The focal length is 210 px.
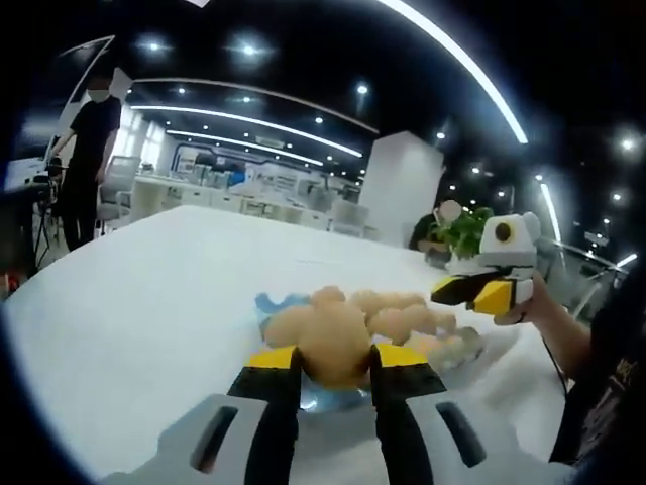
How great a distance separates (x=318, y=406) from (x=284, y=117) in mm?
5085

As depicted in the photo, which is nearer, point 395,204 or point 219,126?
point 395,204

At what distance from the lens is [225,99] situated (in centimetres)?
343.3

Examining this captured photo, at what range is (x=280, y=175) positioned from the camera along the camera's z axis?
5138 mm

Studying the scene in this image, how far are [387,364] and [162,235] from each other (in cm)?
49.3

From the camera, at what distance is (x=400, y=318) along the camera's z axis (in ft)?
0.624

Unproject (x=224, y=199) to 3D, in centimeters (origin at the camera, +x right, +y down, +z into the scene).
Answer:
(-130.9, -57.8, 235.7)

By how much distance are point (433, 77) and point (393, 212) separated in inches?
92.41

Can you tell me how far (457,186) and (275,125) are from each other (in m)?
4.403

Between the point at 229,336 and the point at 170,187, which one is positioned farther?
the point at 170,187

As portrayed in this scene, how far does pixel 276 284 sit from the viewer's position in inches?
12.93

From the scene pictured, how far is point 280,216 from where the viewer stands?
115.15 inches

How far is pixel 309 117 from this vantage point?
400.8 centimetres

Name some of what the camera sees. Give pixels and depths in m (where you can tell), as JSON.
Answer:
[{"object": "green potted plant", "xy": [467, 227], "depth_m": 0.775}, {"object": "broad white table", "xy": [141, 293]}, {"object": "light blue egg tray", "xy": [271, 303], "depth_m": 0.211}]

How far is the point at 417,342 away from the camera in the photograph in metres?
0.152

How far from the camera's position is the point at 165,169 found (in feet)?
14.714

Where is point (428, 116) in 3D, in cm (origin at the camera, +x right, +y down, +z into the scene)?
(170.7, -228.0, 297.9)

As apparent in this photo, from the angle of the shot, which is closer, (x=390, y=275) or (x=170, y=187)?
(x=390, y=275)
